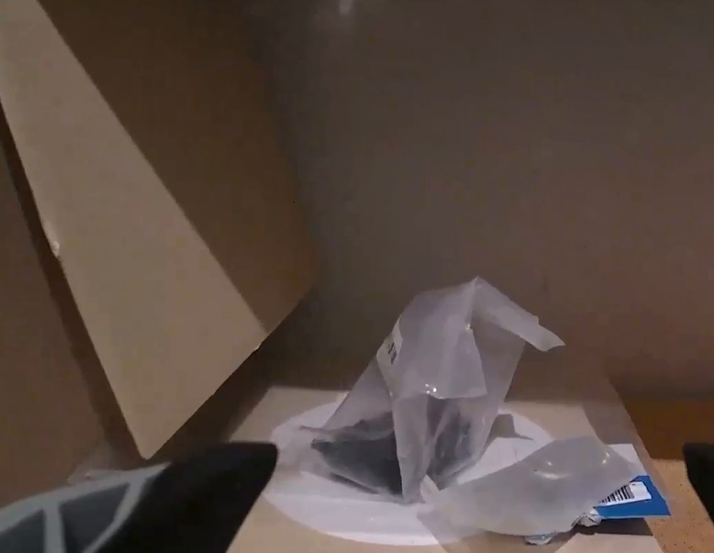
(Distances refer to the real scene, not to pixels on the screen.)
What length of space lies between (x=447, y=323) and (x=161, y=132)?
0.475 ft

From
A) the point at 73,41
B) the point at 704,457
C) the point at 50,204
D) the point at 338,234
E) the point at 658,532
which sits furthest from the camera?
the point at 338,234

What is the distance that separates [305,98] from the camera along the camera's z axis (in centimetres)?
46.4

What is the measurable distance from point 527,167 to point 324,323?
0.186 m

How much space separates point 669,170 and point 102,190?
35.2cm

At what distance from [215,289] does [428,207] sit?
8.20 inches

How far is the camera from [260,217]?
37.3 cm

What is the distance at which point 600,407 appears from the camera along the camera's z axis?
337 mm

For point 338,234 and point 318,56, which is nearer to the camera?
point 318,56

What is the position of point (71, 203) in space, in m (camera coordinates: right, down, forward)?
(-0.090, -0.023, 0.220)

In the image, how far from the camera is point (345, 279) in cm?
49.1

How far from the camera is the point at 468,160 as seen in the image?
45.3 cm

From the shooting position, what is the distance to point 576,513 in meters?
0.223

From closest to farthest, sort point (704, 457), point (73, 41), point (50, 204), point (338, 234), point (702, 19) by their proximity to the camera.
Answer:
point (704, 457) → point (50, 204) → point (73, 41) → point (702, 19) → point (338, 234)

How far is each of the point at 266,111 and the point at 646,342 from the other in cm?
30.3

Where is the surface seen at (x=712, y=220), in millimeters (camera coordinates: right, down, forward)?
(241, -39, 426)

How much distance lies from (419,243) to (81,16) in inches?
10.80

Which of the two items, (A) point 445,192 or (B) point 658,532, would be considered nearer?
(B) point 658,532

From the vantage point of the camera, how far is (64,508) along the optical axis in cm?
8.4

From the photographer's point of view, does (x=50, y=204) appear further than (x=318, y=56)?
No

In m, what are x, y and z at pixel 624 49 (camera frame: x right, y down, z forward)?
(0.170, -0.149, 0.412)

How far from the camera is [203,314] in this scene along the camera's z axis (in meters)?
0.282

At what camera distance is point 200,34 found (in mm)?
357
